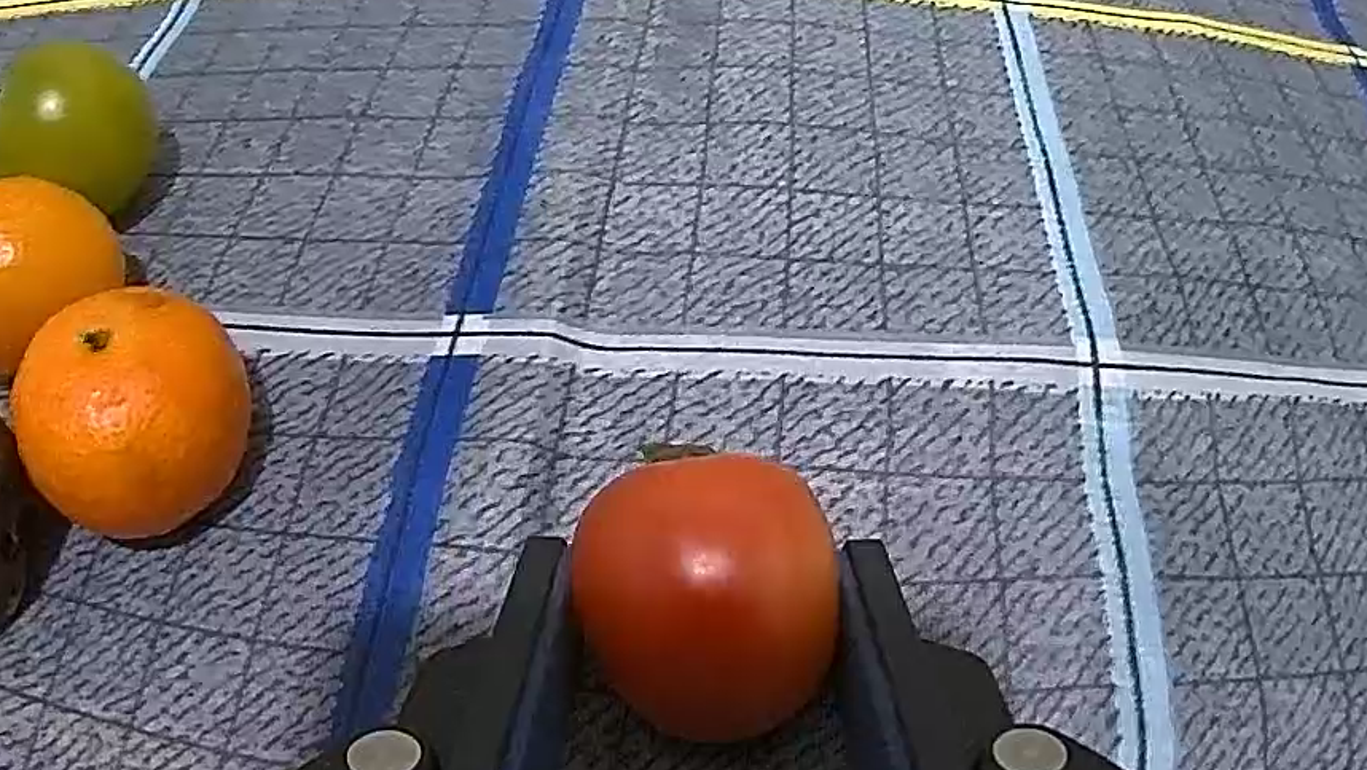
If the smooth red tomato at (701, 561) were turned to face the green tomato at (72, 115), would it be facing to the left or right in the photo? left
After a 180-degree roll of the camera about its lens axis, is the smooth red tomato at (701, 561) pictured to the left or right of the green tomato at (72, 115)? left
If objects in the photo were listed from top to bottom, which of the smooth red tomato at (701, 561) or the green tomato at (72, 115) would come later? the smooth red tomato
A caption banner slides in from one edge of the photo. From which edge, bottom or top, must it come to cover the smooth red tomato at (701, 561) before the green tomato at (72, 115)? bottom
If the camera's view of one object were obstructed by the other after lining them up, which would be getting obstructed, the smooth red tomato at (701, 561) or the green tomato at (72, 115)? the green tomato
